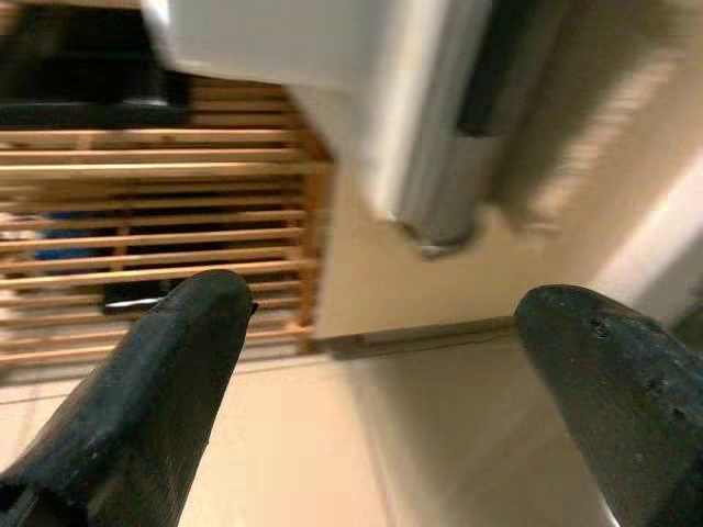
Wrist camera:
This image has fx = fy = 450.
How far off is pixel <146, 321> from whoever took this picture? 72mm
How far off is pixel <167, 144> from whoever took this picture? 590mm
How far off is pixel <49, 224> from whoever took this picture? 766mm
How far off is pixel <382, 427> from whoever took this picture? 798mm
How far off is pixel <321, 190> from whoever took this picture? 612mm
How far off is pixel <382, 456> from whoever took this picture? 770mm
